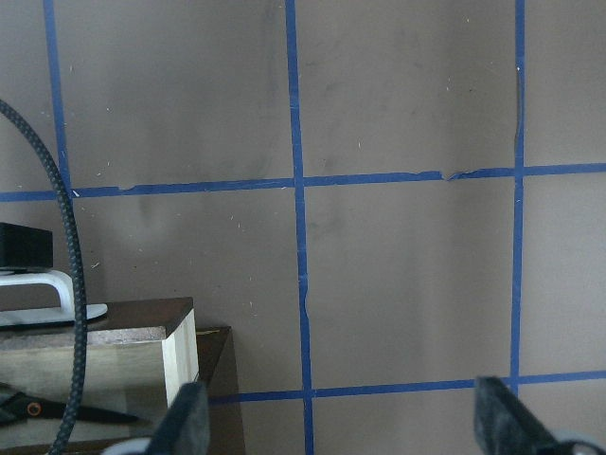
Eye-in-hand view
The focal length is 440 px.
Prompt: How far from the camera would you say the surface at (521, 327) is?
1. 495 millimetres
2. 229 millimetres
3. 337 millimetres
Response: 1

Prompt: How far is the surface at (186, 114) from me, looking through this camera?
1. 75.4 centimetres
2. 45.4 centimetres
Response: 2

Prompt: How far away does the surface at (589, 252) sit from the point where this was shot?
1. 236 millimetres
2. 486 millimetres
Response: 2

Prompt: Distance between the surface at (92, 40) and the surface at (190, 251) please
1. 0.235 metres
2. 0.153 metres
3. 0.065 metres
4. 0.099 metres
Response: 1

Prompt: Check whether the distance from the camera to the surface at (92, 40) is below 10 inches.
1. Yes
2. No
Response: 2

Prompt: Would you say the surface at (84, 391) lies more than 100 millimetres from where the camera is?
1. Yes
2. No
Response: 1

